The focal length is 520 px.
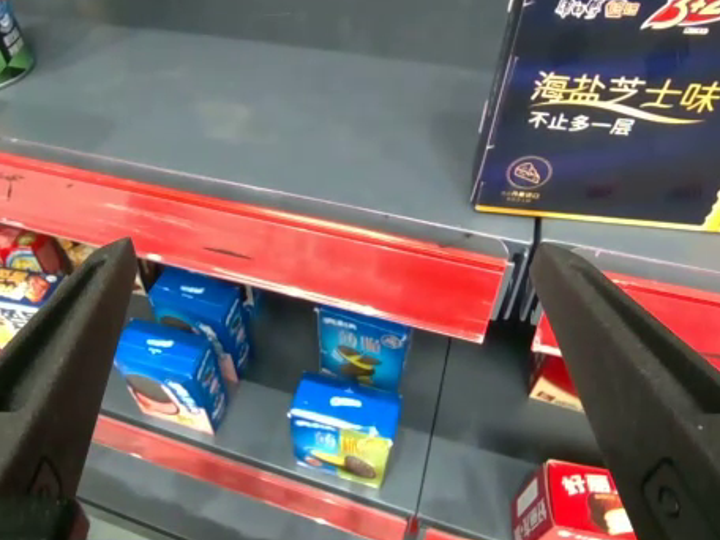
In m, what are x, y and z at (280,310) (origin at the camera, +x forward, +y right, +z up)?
(0.658, -0.103, -0.051)

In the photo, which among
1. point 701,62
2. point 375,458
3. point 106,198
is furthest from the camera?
point 375,458

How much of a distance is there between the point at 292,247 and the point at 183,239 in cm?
5.7

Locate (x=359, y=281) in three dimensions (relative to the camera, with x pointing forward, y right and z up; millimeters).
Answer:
(240, -1, -5)

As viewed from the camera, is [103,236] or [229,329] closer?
[103,236]

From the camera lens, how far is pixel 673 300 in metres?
0.211

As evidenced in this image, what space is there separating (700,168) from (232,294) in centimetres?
40.7

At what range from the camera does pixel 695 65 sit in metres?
0.176

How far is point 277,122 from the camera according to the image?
0.277m

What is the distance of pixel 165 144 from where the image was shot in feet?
0.859

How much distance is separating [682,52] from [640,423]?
13.6 centimetres

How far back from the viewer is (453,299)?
0.233 metres

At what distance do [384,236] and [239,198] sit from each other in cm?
7.2

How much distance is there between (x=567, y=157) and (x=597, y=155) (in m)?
0.010

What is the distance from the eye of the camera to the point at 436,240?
229 millimetres

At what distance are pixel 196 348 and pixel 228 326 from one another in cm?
4.3

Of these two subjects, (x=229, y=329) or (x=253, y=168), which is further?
(x=229, y=329)

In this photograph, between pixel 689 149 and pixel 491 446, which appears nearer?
pixel 689 149

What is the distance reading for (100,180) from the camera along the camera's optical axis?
24.3cm

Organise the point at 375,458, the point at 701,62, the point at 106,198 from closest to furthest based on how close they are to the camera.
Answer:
the point at 701,62 → the point at 106,198 → the point at 375,458

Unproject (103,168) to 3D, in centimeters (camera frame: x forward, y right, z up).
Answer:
(25.1, -13.0, 5.2)

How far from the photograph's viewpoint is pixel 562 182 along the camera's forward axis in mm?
217

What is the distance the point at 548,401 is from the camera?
0.609 meters
